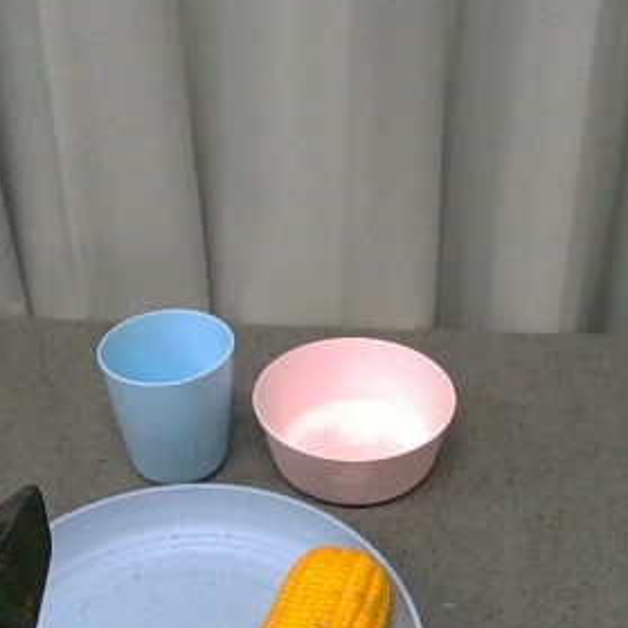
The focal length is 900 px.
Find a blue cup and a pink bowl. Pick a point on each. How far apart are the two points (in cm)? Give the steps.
Blue cup: at (167, 363), depth ≈ 55.2 cm
Pink bowl: at (356, 410), depth ≈ 58.6 cm
Difference in the image plane ≈ 12.2 cm
Depth difference = 58.6 - 55.2 = 3.4 cm
Total distance = sqrt(difference in the image plane^2 + depth difference^2) = sqrt(12.2^2 + 3.4^2) = 12.7 cm
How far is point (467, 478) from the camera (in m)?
0.537
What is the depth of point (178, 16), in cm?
57.5
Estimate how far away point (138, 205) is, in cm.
63.7
